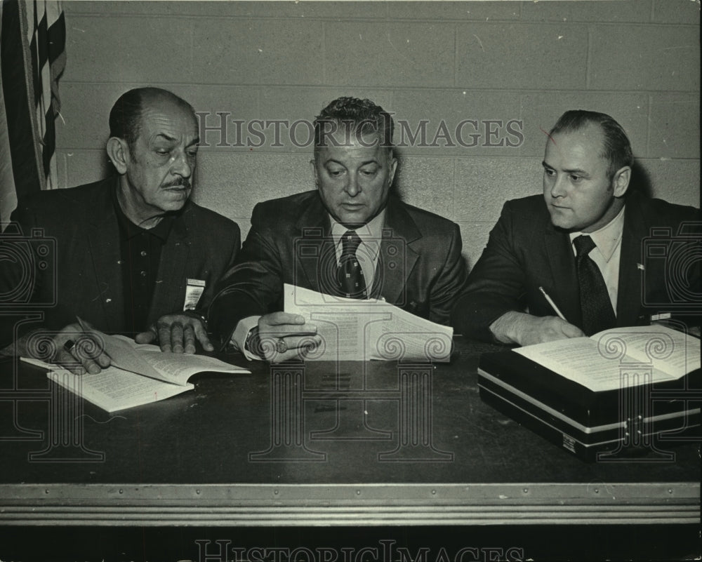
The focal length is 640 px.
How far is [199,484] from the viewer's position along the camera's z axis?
121 cm

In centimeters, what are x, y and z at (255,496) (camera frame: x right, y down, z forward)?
(-18, 41, 121)

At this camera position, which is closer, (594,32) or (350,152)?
(350,152)

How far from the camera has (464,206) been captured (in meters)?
3.16

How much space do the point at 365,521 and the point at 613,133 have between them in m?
1.96

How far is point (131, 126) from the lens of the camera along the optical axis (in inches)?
106

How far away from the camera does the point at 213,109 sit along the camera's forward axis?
302cm

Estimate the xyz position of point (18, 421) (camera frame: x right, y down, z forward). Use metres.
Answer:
(-0.78, 0.33, 1.50)

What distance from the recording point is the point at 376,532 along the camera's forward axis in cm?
208

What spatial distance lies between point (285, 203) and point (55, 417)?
1489 millimetres

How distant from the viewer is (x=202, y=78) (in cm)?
299

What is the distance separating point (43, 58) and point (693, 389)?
2.79 meters

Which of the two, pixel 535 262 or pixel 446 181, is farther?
pixel 446 181

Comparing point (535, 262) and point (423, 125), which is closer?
point (535, 262)

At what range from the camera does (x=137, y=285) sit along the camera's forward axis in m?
2.67

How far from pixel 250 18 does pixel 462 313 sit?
5.60 feet

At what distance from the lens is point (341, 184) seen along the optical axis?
8.53ft

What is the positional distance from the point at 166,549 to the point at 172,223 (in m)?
1.27

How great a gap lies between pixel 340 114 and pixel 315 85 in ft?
1.53

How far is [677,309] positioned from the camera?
8.53 feet

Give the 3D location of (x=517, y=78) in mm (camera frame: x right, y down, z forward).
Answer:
(794, -963, 3033)
